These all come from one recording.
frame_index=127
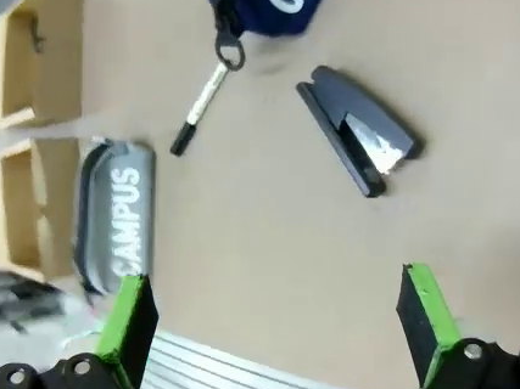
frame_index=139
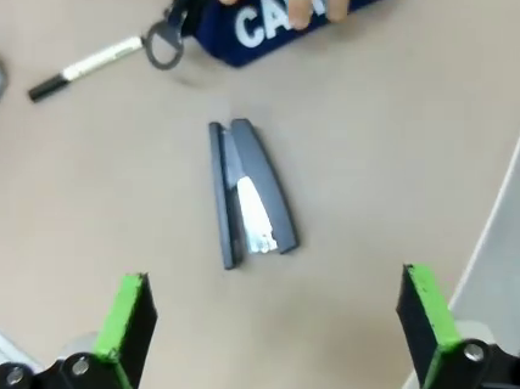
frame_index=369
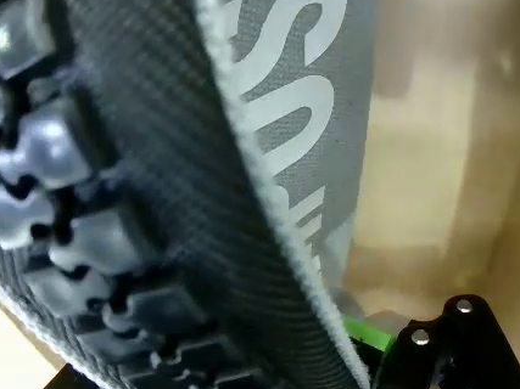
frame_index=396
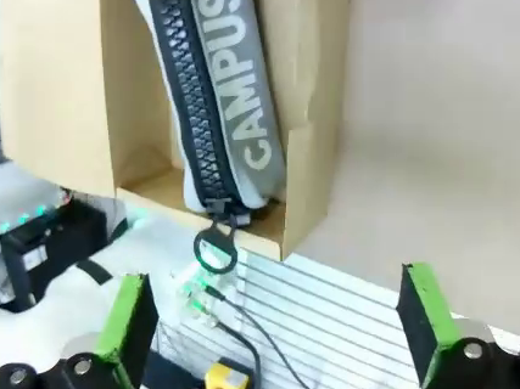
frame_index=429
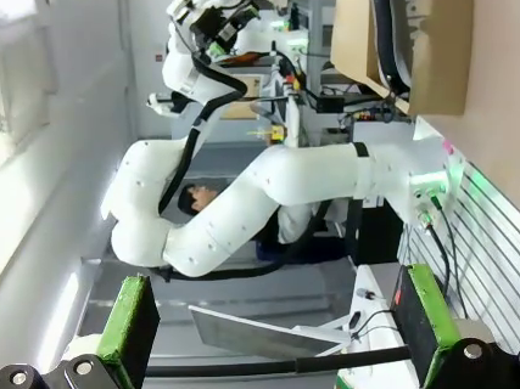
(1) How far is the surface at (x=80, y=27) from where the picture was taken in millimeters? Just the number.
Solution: 3666
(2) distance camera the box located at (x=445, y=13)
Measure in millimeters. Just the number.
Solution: 491
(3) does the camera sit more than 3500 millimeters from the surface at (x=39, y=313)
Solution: no
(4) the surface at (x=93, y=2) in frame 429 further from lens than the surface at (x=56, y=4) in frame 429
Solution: yes
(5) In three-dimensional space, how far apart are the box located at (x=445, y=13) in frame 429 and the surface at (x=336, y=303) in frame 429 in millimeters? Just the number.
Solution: 3478
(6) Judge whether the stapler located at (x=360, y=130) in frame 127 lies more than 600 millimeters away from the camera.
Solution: no
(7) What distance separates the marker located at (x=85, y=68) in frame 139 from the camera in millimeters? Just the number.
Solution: 402
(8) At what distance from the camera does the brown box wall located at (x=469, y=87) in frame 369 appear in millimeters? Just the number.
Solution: 147
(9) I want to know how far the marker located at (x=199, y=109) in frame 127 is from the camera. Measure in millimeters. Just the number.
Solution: 504
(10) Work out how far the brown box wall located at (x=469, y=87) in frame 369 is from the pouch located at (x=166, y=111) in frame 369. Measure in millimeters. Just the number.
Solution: 134
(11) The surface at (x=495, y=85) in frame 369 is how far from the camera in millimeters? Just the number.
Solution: 145
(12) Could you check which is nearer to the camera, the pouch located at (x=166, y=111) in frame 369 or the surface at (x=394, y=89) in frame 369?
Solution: pouch located at (x=166, y=111) in frame 369
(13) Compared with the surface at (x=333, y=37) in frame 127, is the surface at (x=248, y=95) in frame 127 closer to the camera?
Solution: no
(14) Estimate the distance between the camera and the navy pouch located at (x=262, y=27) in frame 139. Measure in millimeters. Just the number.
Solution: 351
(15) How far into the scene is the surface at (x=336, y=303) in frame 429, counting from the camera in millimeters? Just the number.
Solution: 3737
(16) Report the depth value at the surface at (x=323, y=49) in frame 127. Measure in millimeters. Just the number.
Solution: 401
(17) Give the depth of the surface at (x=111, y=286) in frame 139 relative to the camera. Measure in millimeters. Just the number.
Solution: 393
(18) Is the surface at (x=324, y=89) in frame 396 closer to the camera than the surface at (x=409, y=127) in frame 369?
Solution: no
